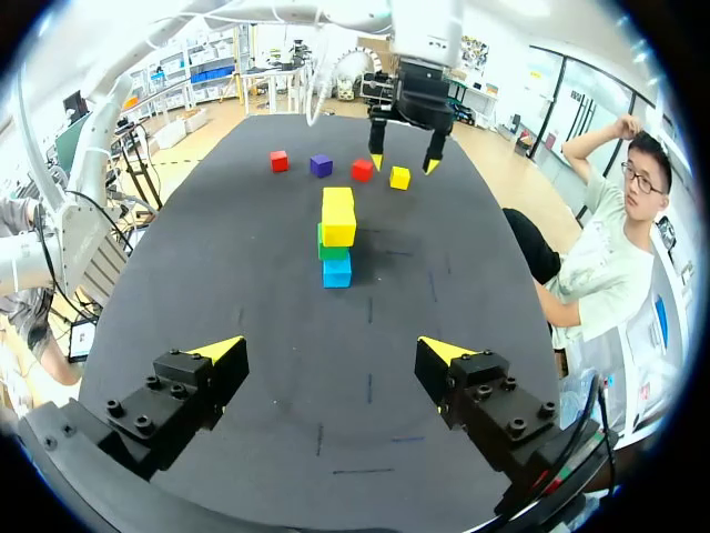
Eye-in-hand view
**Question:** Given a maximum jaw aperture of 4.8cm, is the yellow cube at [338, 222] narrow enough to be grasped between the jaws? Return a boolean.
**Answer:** True

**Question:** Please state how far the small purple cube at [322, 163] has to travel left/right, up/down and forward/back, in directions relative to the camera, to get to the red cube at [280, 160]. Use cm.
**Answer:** Left 8.1cm; up 1.7cm; forward 1.3cm.

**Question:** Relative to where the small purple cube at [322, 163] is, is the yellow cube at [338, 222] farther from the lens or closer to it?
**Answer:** Closer.

